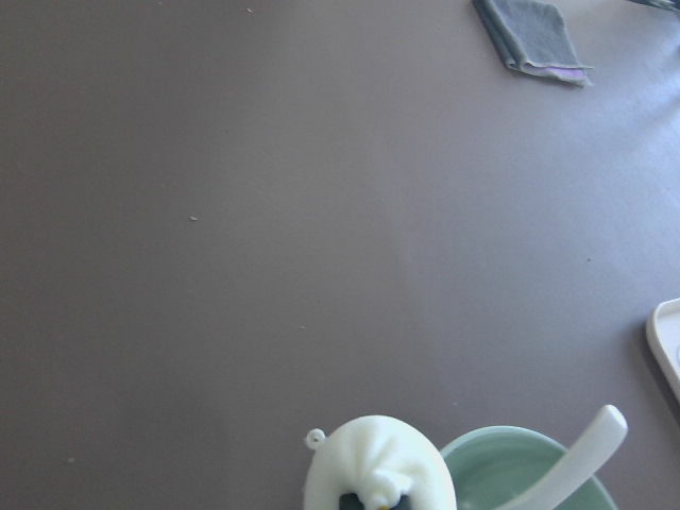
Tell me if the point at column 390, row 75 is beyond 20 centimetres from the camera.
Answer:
yep
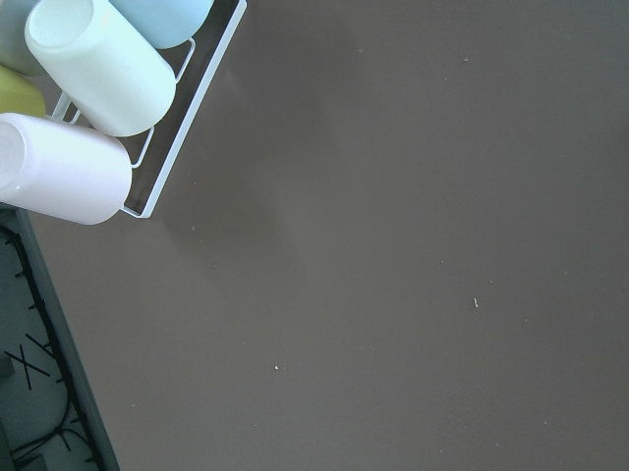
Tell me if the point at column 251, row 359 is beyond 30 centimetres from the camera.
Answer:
yep
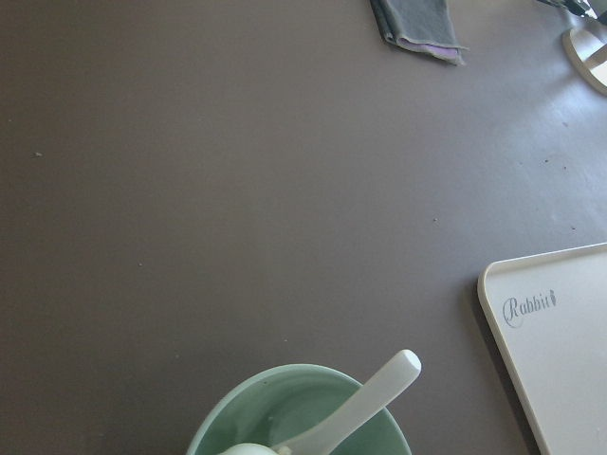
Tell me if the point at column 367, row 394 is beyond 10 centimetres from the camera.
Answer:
yep
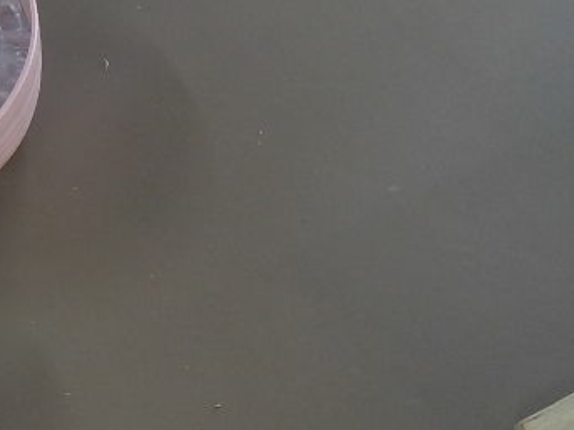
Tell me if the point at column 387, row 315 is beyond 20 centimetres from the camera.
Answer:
yep
